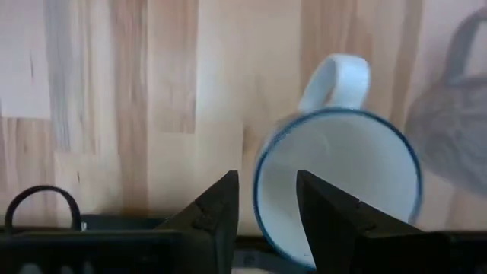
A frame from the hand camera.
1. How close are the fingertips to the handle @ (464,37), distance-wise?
I'd put it at 0.238 m.
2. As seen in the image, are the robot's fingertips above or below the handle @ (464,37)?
The robot's fingertips appear below the handle @ (464,37) in the image.
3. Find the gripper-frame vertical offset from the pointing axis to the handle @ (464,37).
It's 0.066 m up in the gripper's frame.
